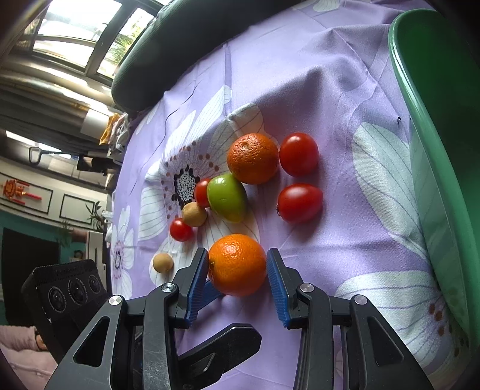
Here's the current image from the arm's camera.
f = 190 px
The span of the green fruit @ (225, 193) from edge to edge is 3.2 centimetres.
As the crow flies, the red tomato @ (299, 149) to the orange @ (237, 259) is 8.2 centimetres.
